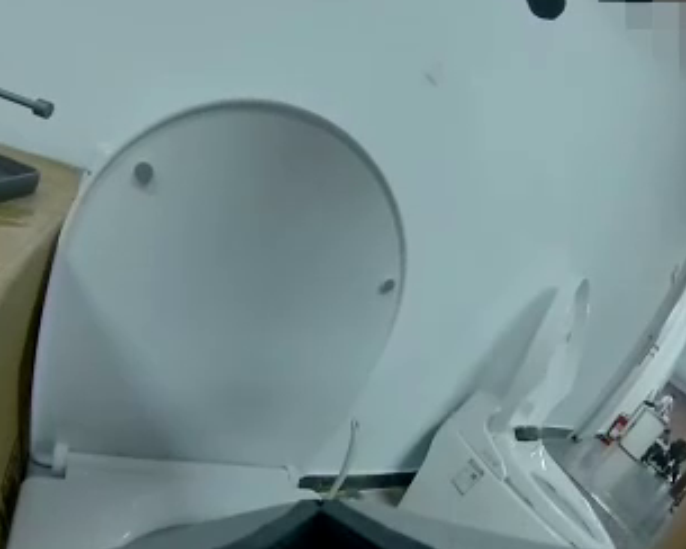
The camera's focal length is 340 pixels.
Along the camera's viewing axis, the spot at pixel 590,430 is 2.536 meters out.
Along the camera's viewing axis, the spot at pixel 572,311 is 1.076 meters out.
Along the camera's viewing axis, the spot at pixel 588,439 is 2.718 meters out.
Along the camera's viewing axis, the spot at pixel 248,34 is 0.427 meters out.
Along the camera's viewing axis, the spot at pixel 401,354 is 0.828 meters out.
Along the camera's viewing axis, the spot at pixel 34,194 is 0.261 meters out.
